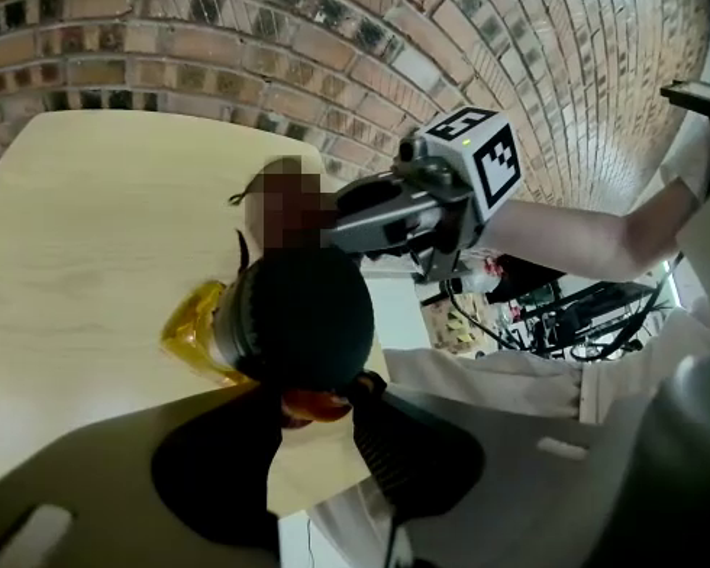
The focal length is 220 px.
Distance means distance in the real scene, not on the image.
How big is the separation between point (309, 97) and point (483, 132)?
1.229 feet

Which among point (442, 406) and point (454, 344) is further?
point (454, 344)

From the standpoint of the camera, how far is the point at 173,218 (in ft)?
0.675

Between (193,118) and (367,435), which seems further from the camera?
(193,118)

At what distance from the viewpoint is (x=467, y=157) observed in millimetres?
135

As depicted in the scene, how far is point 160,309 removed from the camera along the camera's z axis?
167mm

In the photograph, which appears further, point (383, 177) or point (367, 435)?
point (383, 177)

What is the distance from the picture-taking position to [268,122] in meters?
0.359

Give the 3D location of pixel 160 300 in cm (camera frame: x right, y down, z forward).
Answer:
(-19.8, 1.9, 17.0)

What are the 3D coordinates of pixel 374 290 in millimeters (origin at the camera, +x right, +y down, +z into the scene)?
(135, 45, 1502)

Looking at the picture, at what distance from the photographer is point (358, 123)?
43.2 cm

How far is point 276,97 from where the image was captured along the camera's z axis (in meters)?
0.317

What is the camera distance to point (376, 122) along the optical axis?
442 millimetres

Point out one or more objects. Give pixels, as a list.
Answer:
- bottle (228, 326)
- brick wall (284, 16)

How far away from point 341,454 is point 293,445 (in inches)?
2.50

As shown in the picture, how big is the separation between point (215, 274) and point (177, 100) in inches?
13.95

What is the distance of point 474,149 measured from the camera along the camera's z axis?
0.133 m

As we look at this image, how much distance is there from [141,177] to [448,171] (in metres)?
0.366
